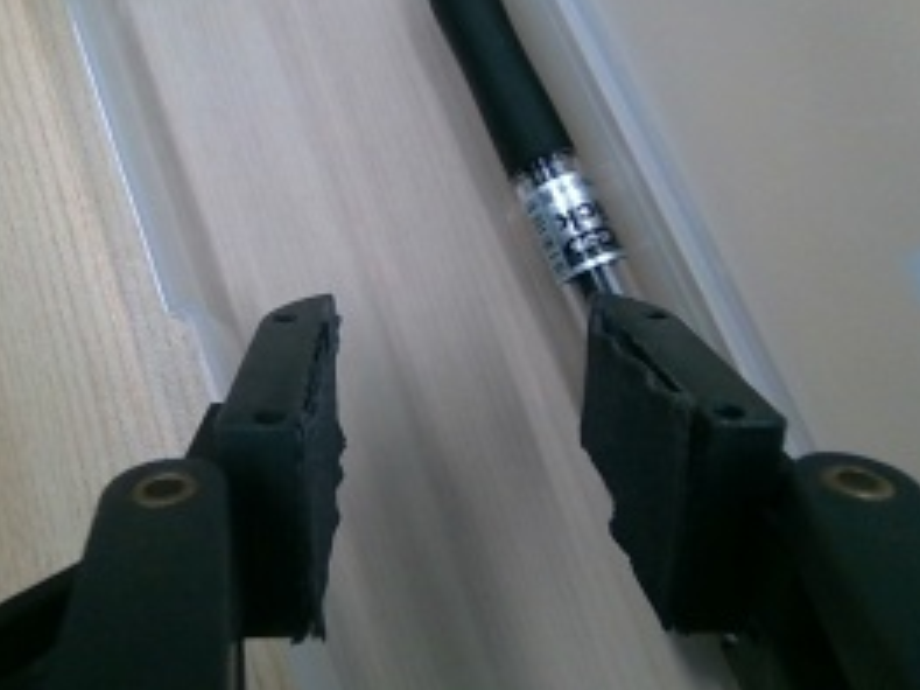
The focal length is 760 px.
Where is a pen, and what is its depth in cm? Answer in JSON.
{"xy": [526, 124], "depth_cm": 12.3}
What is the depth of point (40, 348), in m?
0.126
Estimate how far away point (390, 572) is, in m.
0.117
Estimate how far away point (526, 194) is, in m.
0.123
